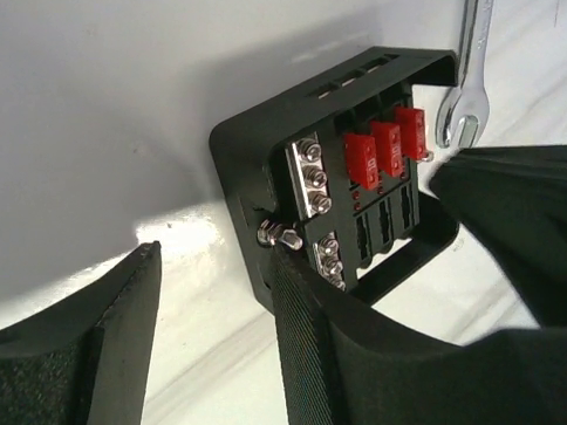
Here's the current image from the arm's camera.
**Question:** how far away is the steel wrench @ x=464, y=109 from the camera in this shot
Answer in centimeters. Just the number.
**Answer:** 21.7

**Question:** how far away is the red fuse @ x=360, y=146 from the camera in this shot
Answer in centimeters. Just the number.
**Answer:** 14.8

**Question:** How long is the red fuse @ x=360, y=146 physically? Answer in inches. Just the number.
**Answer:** 0.7

